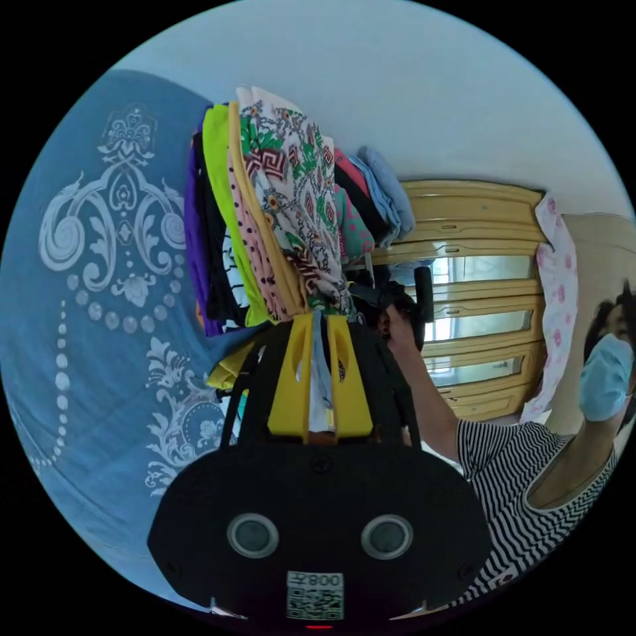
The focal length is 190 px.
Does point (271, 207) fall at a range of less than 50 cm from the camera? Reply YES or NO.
YES
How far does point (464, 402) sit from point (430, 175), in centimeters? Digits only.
205.1
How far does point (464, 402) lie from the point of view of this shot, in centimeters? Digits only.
145.6
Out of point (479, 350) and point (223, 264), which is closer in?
point (223, 264)
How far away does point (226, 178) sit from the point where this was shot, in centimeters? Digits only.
21.5
